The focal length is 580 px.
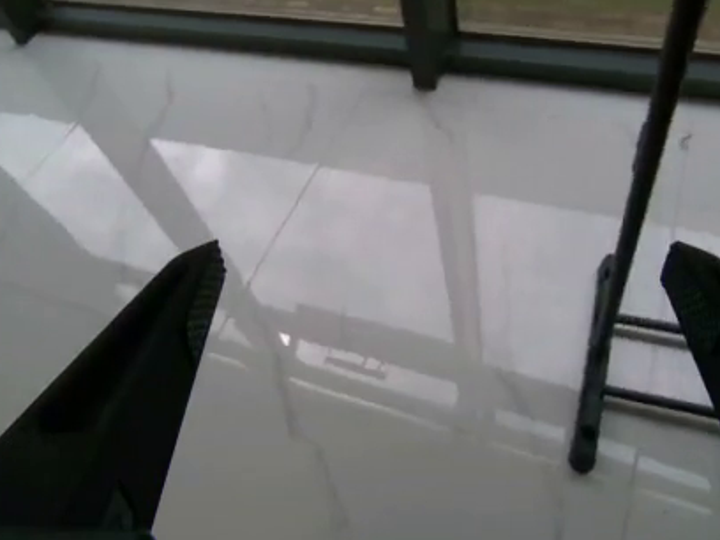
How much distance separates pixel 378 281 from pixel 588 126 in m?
0.549

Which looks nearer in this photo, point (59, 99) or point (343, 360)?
point (343, 360)

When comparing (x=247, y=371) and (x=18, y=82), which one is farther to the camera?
(x=18, y=82)

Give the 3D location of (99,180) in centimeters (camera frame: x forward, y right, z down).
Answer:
(137.5, -60.8, -20.9)

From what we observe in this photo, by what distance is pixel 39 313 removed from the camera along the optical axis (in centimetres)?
121.6

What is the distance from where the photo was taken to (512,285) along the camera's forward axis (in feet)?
3.327

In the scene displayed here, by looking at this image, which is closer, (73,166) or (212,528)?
(212,528)

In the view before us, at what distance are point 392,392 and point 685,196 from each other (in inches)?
25.73

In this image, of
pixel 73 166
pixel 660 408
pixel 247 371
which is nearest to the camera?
pixel 660 408

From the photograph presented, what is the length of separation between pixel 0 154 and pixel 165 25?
1.797ft

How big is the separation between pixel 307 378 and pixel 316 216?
34.7 cm

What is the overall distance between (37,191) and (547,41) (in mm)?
1252

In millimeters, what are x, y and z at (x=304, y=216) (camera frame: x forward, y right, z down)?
(1189, -111, -111)

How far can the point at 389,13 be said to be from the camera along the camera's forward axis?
4.607 feet

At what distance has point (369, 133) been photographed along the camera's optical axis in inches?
49.97

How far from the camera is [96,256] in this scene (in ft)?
4.120

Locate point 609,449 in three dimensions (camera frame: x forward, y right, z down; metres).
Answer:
(0.850, 0.383, 0.274)

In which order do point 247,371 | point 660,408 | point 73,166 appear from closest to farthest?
point 660,408 → point 247,371 → point 73,166

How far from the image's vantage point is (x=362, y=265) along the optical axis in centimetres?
110.0

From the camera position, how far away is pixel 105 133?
4.784ft

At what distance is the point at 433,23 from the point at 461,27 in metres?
0.159

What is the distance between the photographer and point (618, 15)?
3.956ft

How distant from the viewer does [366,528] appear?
87.6 centimetres
